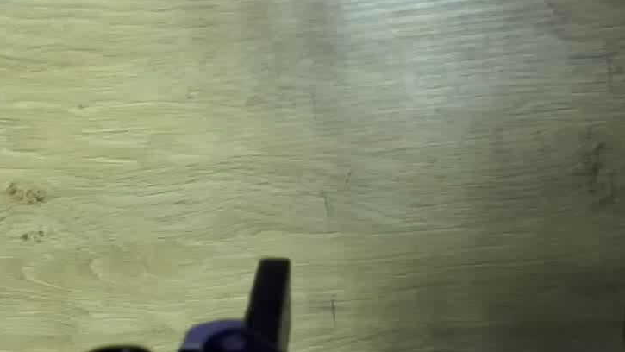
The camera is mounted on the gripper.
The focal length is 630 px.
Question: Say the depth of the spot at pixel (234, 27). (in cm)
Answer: 34.9 cm

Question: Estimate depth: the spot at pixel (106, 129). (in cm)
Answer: 37.6 cm

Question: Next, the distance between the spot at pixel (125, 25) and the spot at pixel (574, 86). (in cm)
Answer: 24.2 cm

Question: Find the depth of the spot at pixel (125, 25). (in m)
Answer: 0.364 m

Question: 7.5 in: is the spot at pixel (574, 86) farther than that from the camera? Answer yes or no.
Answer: yes

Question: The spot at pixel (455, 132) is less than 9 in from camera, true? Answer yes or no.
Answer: no

